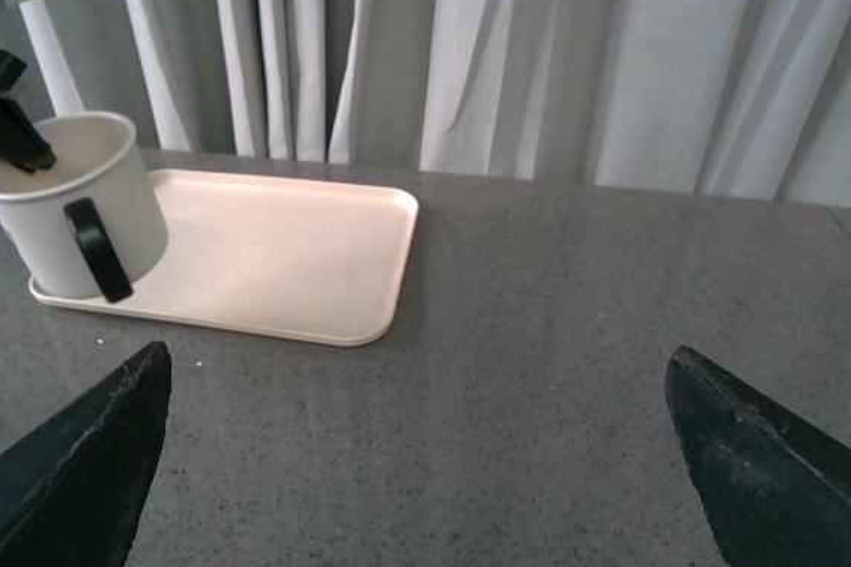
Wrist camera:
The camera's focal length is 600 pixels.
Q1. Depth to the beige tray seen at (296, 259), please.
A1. 54.2 centimeters

